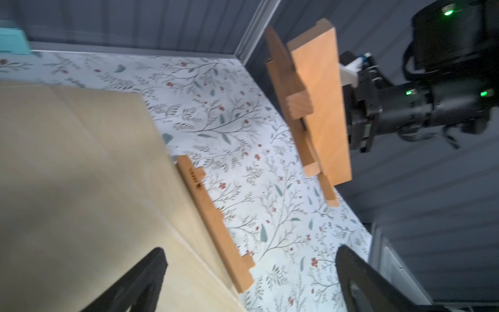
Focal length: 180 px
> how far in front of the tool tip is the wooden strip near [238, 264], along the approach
3.0 in.
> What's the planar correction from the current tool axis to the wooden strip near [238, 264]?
It's 0.5 in left and 4.9 in down.
